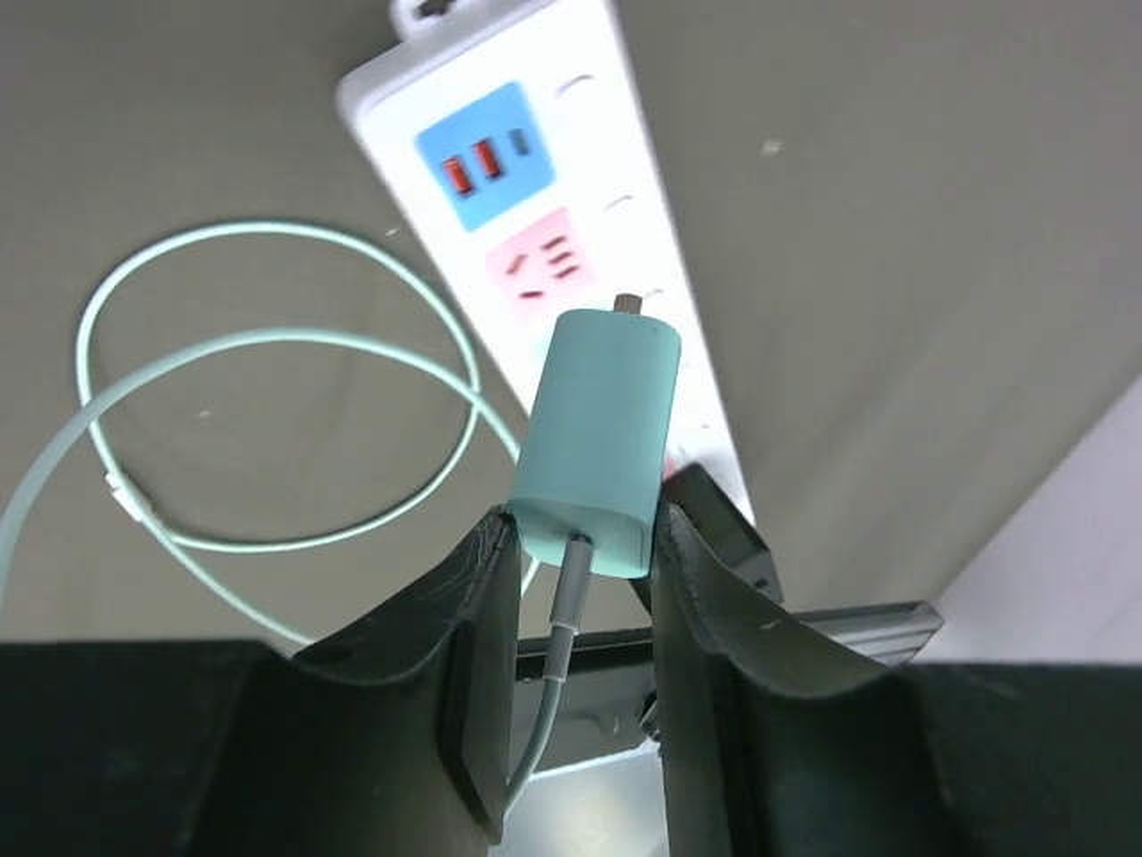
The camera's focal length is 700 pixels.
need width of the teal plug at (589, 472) Roughly 26 millimetres.
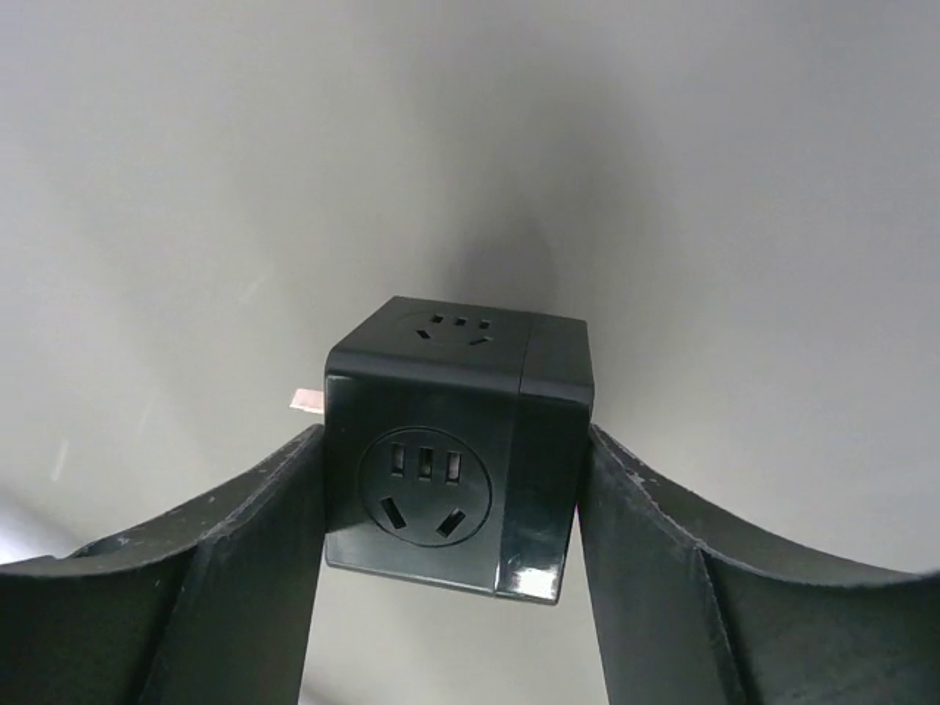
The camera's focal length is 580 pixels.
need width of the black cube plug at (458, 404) Roughly 57 millimetres.
